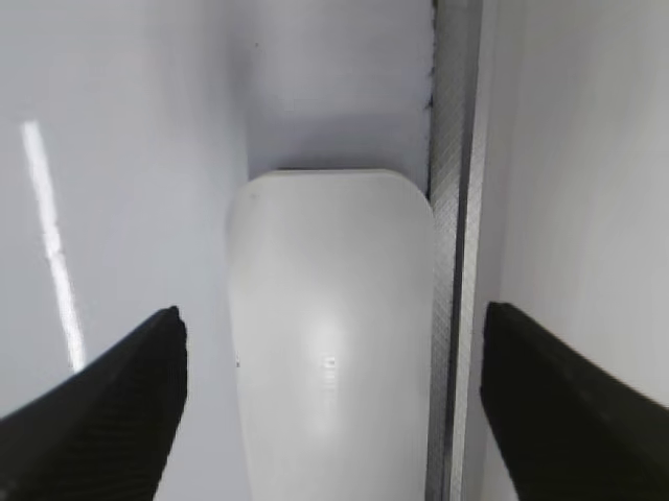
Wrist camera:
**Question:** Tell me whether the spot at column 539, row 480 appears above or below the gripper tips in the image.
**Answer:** below

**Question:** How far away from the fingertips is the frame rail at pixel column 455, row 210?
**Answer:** 7.3 centimetres

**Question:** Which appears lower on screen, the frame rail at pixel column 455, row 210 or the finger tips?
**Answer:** the finger tips

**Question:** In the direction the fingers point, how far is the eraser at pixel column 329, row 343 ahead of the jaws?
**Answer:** 5.6 centimetres

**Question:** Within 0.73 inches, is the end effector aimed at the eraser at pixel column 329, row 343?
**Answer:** no

